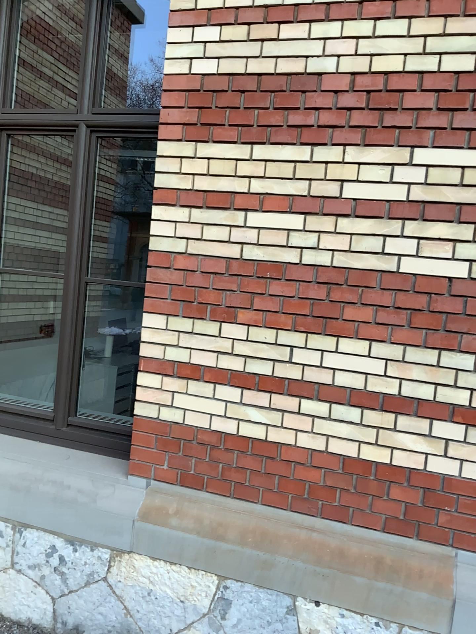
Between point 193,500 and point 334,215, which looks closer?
point 334,215

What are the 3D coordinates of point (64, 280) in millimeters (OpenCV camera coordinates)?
(-922, -161, 2814)

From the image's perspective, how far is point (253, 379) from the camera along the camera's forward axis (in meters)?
2.28

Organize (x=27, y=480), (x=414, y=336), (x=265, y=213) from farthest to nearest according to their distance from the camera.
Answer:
(x=27, y=480)
(x=265, y=213)
(x=414, y=336)

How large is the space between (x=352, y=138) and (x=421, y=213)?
41 centimetres

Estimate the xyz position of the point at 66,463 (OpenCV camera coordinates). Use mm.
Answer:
(-840, 756, 2600)

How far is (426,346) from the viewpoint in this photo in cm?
207

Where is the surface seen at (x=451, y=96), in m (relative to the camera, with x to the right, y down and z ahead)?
(0.82, -0.82, 2.02)

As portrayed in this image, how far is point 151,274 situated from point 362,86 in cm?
120

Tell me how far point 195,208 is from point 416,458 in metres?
1.40

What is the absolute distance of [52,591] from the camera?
2.52m

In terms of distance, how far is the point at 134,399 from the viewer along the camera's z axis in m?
2.47

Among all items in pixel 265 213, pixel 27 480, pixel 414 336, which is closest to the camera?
pixel 414 336

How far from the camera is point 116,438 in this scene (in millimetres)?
2719

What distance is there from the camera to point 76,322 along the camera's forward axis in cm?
279

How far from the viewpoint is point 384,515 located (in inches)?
84.6

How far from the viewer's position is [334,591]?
2113 millimetres

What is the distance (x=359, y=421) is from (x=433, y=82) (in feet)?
4.49

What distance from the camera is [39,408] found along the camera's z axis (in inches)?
114

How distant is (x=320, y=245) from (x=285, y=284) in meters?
0.22

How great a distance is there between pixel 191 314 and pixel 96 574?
4.23 feet

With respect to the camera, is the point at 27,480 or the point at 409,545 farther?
the point at 27,480
